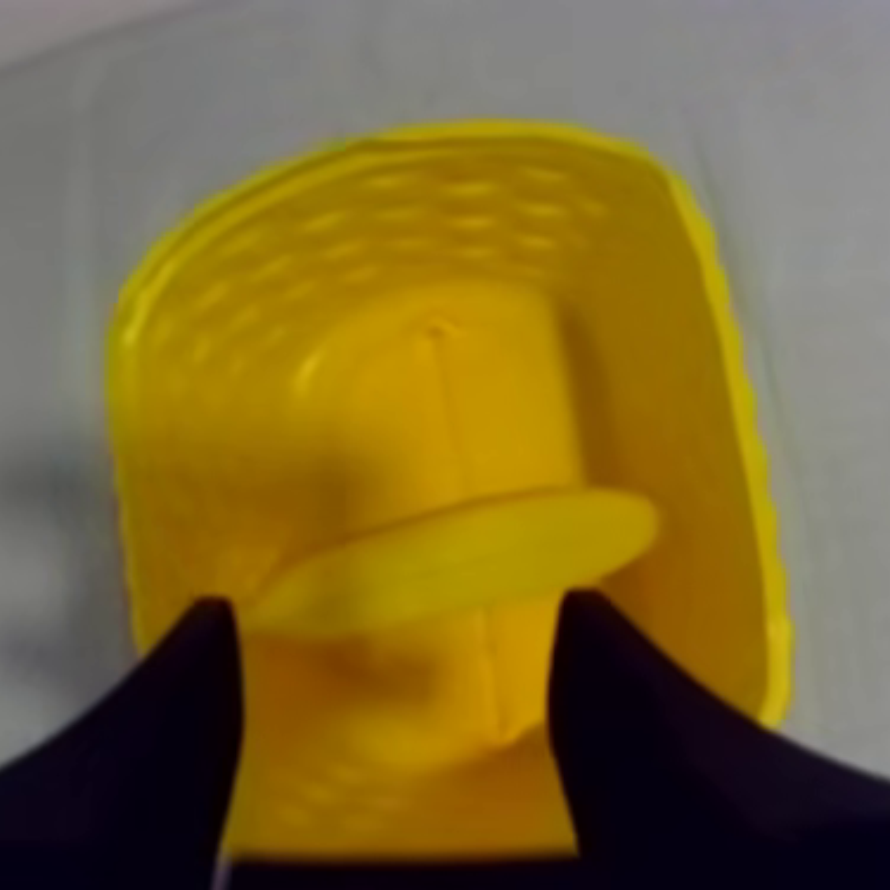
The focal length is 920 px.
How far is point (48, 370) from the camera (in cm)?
41.4
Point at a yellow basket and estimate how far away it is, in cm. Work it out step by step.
Position in the image: (678, 332)
Endpoints: (121, 536), (765, 455)
Apparent span = √((765 - 121)² + (536 - 455)²) = 649 px
Real span ≈ 18.5 cm
Distance from the camera = focal length · real span / apparent span = 920 · 18.5 / 649 = 26.2 cm
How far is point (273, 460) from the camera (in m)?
0.358
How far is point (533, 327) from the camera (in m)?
0.353
